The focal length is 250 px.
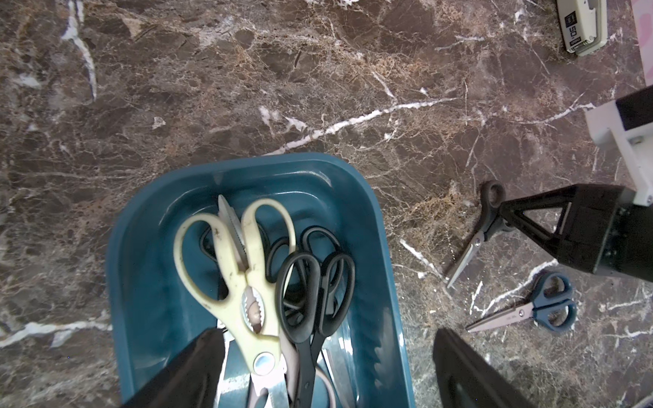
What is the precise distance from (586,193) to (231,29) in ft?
1.072

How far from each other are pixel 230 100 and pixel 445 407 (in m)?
0.234

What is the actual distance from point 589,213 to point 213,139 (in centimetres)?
30.8

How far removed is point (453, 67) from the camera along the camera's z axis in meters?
0.294

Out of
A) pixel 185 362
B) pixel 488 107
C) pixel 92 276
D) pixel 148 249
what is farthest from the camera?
pixel 488 107

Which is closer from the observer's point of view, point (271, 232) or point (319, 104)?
point (271, 232)

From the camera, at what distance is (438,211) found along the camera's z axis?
275 mm

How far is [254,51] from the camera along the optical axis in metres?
0.225

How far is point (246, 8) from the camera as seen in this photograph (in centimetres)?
22.5

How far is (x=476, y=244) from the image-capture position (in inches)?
11.31

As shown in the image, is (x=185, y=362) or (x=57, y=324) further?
(x=57, y=324)

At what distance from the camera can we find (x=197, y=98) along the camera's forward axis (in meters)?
0.208

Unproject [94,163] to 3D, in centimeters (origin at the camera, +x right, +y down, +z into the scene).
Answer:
(-17.1, -2.8, 18.5)

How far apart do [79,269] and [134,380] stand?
98 millimetres

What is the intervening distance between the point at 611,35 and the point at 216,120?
24.33 inches

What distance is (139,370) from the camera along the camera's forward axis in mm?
138

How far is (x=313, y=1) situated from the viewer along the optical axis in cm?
24.5

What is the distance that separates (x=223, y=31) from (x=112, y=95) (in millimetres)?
101

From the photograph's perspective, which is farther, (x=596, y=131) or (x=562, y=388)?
(x=562, y=388)

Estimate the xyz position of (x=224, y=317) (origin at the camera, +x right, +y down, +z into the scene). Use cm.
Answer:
(-7.1, 7.4, 17.7)

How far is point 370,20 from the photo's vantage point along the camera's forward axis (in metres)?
0.263

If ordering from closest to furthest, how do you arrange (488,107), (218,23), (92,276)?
(92,276) < (218,23) < (488,107)

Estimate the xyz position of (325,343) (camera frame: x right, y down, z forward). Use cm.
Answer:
(-0.1, 11.2, 21.7)
